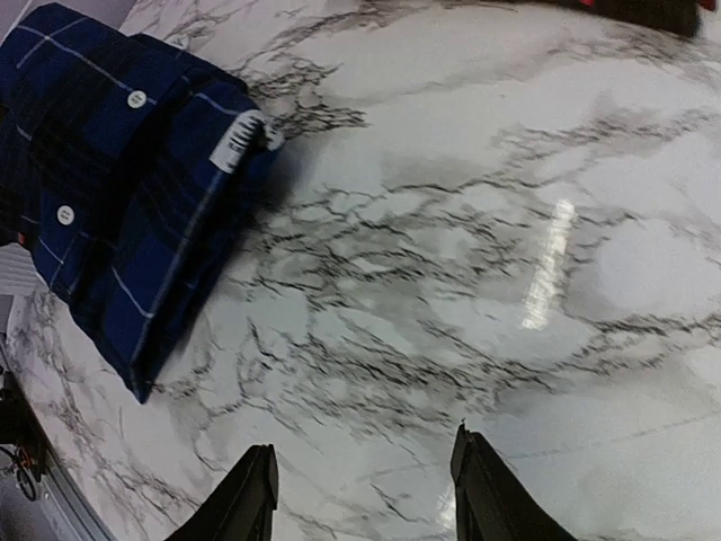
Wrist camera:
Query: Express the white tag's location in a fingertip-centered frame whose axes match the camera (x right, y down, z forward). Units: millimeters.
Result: -59, -117, 92
